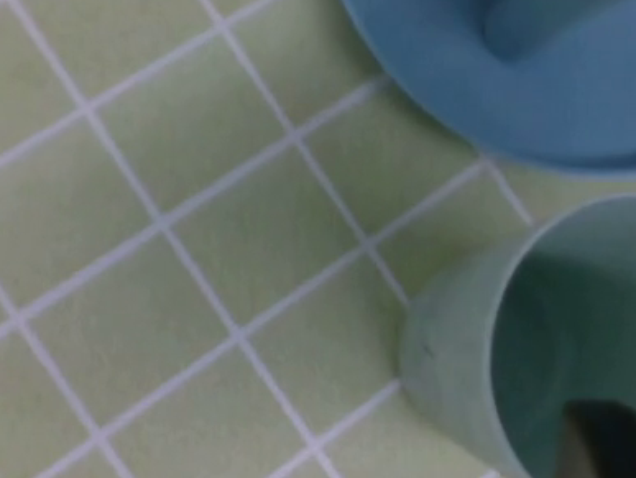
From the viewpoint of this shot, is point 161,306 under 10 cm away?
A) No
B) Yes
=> A
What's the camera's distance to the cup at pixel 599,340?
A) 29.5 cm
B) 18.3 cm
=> A
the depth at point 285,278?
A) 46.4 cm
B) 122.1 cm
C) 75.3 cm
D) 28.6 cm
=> D
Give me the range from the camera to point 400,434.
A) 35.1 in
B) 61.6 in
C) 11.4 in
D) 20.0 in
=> C
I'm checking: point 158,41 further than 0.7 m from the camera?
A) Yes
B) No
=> B
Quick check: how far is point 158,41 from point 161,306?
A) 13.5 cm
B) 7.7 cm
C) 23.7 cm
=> B
